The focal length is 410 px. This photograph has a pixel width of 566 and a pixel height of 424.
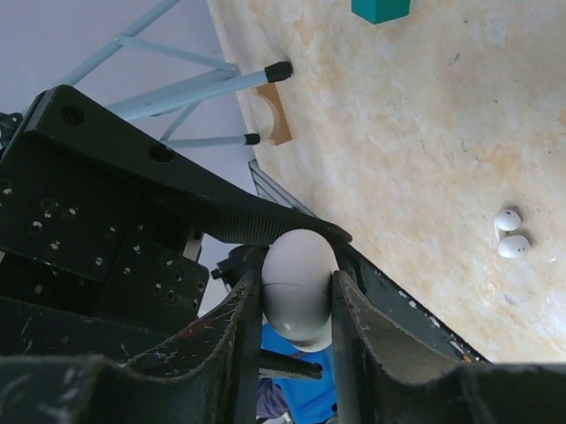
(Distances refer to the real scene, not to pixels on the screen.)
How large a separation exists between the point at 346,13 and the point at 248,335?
0.902 ft

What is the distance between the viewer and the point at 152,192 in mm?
164

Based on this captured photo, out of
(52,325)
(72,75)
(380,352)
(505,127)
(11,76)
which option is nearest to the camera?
(380,352)

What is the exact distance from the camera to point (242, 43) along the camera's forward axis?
1.831 feet

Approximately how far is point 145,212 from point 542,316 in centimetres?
23.1

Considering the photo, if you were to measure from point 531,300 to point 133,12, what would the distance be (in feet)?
2.17

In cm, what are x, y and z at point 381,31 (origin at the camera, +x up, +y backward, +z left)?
(12.0, -27.0, -6.6)

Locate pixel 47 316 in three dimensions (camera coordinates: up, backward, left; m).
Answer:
(-0.034, -0.135, 0.075)

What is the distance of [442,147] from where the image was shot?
0.851 feet

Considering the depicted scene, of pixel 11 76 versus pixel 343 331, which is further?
pixel 11 76

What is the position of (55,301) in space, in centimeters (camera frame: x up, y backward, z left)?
(-3.5, -16.5, 8.9)

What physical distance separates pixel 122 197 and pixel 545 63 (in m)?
0.19

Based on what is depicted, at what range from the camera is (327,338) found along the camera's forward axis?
0.14 m

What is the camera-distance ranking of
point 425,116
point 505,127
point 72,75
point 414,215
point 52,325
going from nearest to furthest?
point 52,325
point 505,127
point 425,116
point 414,215
point 72,75

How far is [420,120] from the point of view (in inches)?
10.61

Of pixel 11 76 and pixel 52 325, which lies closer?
pixel 52 325

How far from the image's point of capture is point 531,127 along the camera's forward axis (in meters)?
0.19

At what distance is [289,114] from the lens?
1.646ft

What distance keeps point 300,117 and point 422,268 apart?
8.91 inches

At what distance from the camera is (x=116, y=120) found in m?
0.16

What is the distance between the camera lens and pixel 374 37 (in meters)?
0.28

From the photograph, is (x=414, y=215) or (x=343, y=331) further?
(x=414, y=215)

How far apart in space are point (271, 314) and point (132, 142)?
0.273ft
